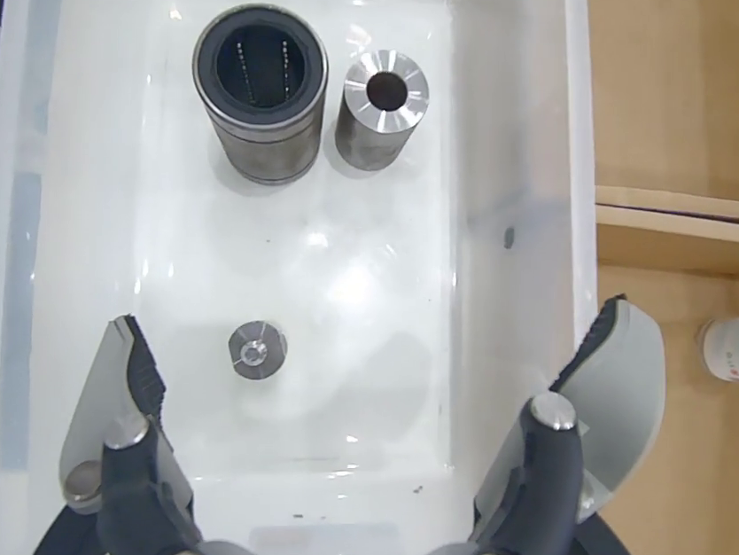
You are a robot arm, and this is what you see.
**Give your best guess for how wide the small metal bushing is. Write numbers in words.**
two centimetres

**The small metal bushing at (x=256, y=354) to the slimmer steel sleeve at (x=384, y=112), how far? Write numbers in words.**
twelve centimetres

